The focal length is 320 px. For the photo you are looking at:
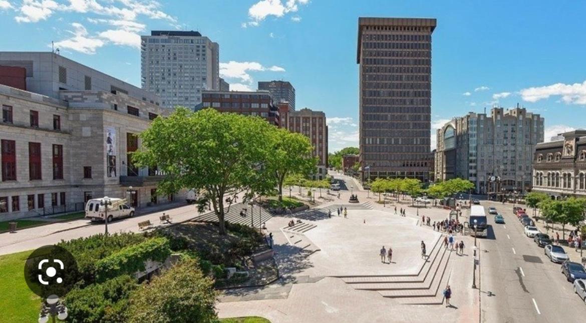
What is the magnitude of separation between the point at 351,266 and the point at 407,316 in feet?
26.5

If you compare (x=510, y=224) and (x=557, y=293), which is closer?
(x=557, y=293)

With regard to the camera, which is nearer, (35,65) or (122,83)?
(35,65)

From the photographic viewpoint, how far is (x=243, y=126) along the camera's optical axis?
31.3 meters

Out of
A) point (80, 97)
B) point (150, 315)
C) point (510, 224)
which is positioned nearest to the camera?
point (150, 315)

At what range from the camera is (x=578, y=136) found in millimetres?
59031

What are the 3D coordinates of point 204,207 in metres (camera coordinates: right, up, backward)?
(-8.72, -4.52, -31.83)

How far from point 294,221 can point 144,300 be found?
113 ft

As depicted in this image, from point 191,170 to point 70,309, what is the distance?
52.8 feet

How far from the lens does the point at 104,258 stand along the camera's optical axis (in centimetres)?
1853

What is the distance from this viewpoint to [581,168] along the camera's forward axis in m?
56.9

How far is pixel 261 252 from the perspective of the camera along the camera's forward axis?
2947 cm

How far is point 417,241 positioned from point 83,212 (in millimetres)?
39389

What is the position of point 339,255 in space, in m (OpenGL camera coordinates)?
(4.45, -8.94, -30.81)

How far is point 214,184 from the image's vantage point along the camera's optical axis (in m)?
29.0

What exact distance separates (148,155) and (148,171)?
21.5 m

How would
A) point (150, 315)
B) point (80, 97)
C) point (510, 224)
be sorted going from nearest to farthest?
1. point (150, 315)
2. point (80, 97)
3. point (510, 224)

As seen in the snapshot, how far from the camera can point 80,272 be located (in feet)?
56.0

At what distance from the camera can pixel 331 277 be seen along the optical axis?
25.4 meters

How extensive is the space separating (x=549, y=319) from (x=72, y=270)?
2763cm

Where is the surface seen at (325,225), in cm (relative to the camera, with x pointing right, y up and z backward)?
(471, -913, -4656)

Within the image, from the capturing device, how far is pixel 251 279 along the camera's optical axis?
2505 centimetres

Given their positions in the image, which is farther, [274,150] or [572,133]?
[572,133]
